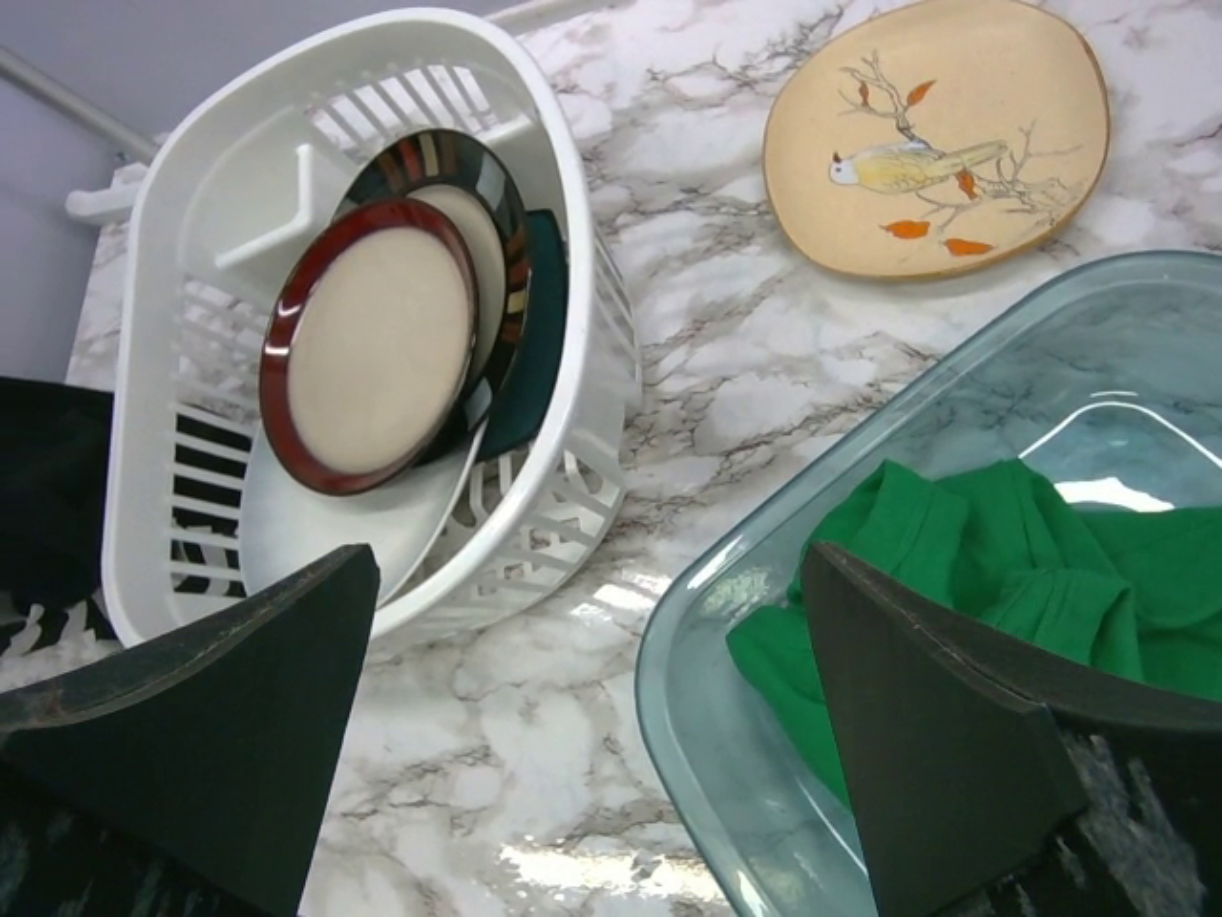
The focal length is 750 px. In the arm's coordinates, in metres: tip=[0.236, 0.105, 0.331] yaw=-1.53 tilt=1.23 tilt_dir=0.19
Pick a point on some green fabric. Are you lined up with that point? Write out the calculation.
Green fabric: pixel (1114, 591)
Going straight down, the gripper lands at: (821, 660)
Error right in the image ~ 0.133 m
Error up in the image ~ 0.016 m
Image right, in the arm's axes = (cos(yaw), sin(yaw)) = (cos(-1.53), sin(-1.53)) = (0.041, -0.999)
Image up, in the arm's axes = (-sin(yaw), cos(yaw)) = (0.999, 0.041)
Move = error right * image right + error up * image up = 0.133 * (0.041, -0.999) + 0.016 * (0.999, 0.041) = (0.021, -0.132) m
Goal = tip + move = (0.236, 0.105) + (0.021, -0.132) = (0.257, -0.027) m
Length of the move = sqrt(0.021**2 + (-0.132)**2) = 0.134 m
Lined up (within 0.02 m)? 0.134 >= 0.02, so no
